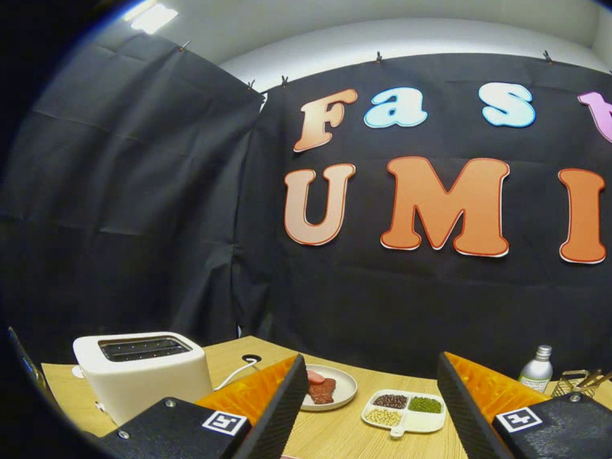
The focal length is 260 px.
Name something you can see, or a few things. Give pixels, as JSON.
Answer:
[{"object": "table", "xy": [366, 449]}, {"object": "toaster", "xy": [142, 374]}]

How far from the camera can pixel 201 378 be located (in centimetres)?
30.6

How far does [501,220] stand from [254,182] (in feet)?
3.47

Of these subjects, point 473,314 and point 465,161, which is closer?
point 473,314

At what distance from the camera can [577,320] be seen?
380mm

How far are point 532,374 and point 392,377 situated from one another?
0.37 meters

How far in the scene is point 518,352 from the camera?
470 mm

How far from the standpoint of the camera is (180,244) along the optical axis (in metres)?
1.06

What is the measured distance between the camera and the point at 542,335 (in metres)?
0.44

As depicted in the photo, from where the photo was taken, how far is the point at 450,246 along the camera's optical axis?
2.190ft

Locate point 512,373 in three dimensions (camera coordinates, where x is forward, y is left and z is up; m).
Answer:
(0.460, -0.554, -0.471)

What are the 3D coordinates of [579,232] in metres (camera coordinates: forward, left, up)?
(0.431, -0.738, 0.014)

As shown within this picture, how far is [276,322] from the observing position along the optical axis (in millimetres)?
1081

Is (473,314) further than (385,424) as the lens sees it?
Yes

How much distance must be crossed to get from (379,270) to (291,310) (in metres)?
0.43

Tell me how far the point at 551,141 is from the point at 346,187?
2.465ft

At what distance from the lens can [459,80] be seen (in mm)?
766

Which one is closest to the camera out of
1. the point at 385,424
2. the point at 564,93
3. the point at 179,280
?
the point at 385,424
